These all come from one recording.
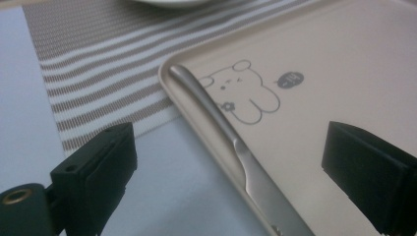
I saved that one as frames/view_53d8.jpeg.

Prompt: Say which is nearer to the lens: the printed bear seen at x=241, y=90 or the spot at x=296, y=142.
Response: spot at x=296, y=142

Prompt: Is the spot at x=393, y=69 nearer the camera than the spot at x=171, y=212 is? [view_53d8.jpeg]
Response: no

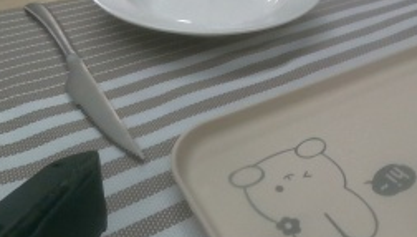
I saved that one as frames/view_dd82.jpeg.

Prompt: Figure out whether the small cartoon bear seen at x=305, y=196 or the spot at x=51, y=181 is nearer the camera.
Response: spot at x=51, y=181

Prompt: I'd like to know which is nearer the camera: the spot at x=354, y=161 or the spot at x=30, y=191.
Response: spot at x=30, y=191

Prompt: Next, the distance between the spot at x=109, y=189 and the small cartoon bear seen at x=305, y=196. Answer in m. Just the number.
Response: 0.108

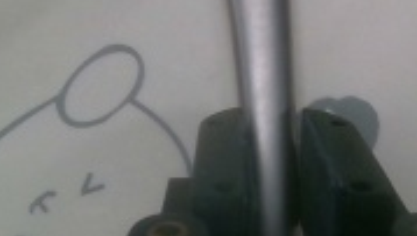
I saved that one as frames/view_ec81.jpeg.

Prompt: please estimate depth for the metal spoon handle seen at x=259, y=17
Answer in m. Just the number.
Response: 0.107

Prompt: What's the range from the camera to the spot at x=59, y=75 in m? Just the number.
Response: 0.116

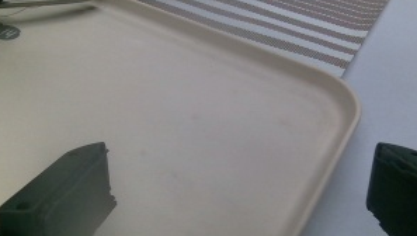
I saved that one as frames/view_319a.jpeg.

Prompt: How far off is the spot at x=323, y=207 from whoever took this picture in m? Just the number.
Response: 0.144

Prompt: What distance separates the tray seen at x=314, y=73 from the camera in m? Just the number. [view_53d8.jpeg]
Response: 0.219

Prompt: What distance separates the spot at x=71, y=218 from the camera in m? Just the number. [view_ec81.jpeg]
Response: 0.111

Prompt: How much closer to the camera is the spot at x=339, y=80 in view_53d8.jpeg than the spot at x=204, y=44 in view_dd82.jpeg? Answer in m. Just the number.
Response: 0.097

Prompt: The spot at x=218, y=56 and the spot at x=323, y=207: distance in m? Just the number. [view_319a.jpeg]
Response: 0.128

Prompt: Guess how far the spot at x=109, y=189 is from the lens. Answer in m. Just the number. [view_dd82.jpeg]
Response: 0.200

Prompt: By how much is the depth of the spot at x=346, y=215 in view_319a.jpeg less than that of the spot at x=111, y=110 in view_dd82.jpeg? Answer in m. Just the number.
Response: 0.105

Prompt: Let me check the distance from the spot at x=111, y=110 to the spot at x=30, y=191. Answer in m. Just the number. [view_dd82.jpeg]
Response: 0.177

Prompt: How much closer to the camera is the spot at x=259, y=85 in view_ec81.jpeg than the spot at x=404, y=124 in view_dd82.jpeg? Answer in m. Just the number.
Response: 0.138

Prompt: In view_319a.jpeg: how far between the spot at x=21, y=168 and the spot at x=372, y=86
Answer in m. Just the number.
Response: 0.220

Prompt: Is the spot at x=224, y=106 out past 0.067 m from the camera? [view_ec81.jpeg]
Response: yes

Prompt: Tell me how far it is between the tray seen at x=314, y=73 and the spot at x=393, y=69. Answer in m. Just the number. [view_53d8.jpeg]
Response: 0.086

